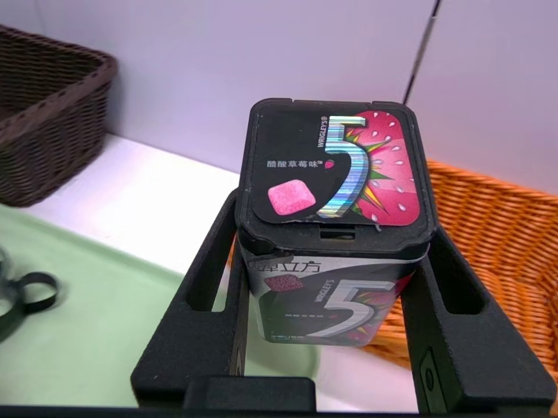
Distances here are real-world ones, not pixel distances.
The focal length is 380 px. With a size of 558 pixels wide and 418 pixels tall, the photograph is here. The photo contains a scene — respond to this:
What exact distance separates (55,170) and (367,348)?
348 millimetres

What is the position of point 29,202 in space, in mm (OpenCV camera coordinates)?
(-251, -6, 381)

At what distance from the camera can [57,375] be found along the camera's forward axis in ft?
0.856

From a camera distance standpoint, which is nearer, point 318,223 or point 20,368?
point 318,223

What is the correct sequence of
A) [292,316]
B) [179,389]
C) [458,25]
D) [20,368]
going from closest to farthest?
[179,389] < [292,316] < [20,368] < [458,25]

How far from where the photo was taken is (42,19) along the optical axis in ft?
1.358

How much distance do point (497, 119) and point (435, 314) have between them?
30.2cm

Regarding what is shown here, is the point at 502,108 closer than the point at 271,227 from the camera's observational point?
No

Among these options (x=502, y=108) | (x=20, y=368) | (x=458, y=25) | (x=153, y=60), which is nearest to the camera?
(x=20, y=368)

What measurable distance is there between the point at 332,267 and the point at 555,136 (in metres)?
0.321

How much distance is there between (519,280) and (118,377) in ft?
1.164

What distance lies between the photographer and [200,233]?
380mm

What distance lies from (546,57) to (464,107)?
0.064 m

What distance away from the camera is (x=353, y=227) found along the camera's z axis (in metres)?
0.079

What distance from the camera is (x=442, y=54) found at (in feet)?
0.983

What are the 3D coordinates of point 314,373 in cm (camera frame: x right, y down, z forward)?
(2.5, 11.9, 27.0)

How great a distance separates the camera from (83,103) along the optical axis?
374mm

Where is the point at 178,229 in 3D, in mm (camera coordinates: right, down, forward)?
(-102, 20, 383)

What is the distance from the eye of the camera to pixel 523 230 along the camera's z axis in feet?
1.101

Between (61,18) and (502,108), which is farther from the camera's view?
(61,18)

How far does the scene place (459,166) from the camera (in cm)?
34.8

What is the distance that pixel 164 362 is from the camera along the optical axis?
65mm

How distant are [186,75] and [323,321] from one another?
35.1 cm
